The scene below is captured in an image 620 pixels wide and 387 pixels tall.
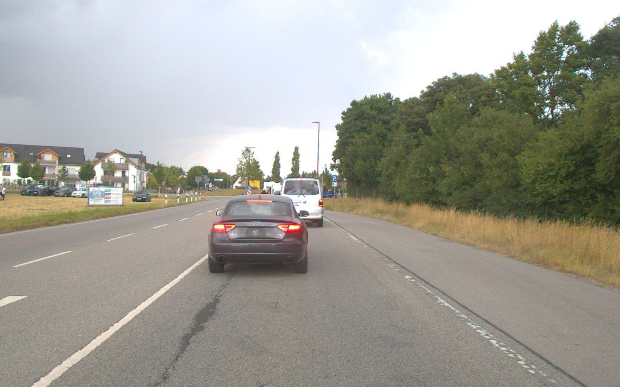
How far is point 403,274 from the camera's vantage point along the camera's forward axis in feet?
36.4

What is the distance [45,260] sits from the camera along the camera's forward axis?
12711 millimetres

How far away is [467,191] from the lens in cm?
3506

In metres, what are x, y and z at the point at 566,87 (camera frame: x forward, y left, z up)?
(40.62, -17.26, 6.82)

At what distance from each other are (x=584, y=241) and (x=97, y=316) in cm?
1268

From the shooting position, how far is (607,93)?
20.1 m

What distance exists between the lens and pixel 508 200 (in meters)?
29.0

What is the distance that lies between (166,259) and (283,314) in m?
6.43

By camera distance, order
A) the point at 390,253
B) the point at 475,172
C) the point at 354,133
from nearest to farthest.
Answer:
the point at 390,253 < the point at 475,172 < the point at 354,133

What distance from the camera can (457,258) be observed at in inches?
574

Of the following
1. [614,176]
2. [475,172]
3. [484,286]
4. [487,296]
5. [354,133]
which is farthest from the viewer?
[354,133]

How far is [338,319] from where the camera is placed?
7152 millimetres

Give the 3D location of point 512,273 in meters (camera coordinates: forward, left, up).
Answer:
(12.09, -4.05, -1.52)

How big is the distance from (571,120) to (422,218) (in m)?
8.02

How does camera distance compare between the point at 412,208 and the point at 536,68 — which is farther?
the point at 536,68

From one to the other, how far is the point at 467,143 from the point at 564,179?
1131cm

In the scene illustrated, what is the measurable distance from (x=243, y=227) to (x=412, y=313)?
3649 mm

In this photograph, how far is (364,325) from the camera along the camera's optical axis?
22.6 ft

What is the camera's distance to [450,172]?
36289 mm

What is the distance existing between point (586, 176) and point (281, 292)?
19.2 m

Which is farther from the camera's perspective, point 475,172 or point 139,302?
point 475,172

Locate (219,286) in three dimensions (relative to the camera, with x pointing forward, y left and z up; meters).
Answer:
(9.53, 1.43, -1.41)

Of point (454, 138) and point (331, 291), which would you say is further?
point (454, 138)
